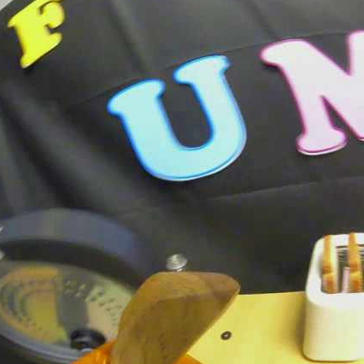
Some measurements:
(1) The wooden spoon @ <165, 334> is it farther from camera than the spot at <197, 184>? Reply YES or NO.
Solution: NO
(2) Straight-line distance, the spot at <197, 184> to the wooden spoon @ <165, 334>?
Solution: around 58.5 centimetres
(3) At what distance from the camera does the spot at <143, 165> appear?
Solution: around 69.2 centimetres
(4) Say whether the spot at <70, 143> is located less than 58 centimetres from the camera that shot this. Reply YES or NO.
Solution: NO
